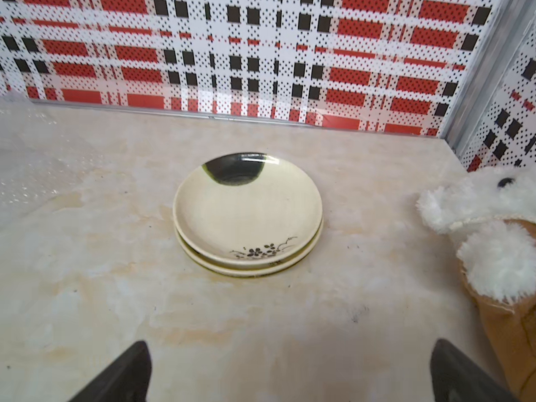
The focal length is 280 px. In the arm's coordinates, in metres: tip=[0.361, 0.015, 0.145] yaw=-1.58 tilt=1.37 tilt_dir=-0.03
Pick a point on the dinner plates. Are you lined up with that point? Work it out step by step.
Dinner plates: pixel (248, 211)
Where the gripper would land, going straight down: below the image
Error right in the image ≈ -0.032 m
Error up in the image ≈ 0.199 m
Image right, in the arm's axes = (cos(yaw), sin(yaw)) = (cos(-1.58), sin(-1.58)) = (-0.009, -1.000)
Image up, in the arm's axes = (-sin(yaw), cos(yaw)) = (1.000, -0.009)
Move = error right × image right + error up × image up = -0.032 × (-0.009, -1.000) + 0.199 × (1.000, -0.009) = (0.199, 0.030) m
Target = tip + move = (0.361, 0.015) + (0.199, 0.030) = (0.560, 0.045) m
Distance to move = √(0.199² + 0.030²) = 0.201 m
Lined up (within 0.02 m)? 0.201 ≥ 0.02, so no
